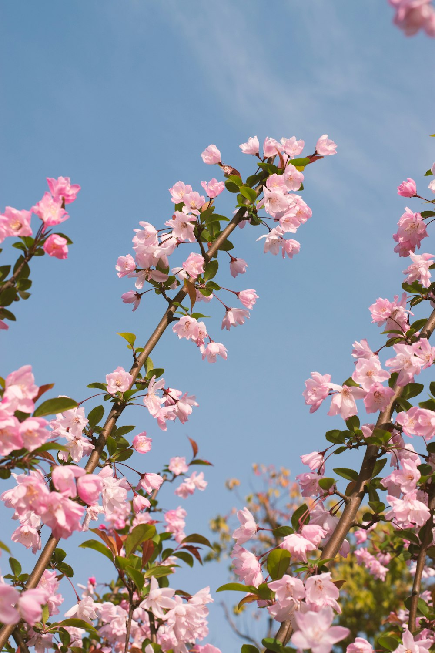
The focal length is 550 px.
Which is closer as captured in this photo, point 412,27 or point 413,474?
point 412,27

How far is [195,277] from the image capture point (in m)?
2.62

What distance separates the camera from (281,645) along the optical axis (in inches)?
61.4

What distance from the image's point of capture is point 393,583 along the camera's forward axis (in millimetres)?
12594

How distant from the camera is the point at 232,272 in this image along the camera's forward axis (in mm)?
2988

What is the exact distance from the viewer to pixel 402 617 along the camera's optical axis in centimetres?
494

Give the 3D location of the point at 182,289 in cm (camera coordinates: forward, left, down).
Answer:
(258, 17, -18)

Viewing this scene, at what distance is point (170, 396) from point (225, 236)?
2.77 ft

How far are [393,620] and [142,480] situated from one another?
1.78 metres

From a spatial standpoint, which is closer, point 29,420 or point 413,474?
point 29,420

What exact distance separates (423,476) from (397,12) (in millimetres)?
1644

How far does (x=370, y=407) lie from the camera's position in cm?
215

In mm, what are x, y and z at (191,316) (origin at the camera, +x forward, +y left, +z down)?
(2625, 124, -49)

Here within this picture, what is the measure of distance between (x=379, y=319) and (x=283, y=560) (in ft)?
3.97

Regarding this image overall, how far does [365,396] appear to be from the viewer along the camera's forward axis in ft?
6.98

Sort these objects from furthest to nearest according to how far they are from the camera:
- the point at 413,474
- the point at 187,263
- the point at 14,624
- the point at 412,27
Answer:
the point at 187,263
the point at 413,474
the point at 14,624
the point at 412,27

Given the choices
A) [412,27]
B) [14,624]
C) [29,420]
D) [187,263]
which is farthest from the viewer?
[187,263]

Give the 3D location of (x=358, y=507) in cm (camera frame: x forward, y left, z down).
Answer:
(208, -54, 69)

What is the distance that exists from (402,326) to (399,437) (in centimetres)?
56

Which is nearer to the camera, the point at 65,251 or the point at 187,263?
the point at 65,251

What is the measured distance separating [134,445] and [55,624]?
29.9 inches

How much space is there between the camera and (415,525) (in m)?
2.10

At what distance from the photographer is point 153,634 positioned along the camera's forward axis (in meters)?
2.74
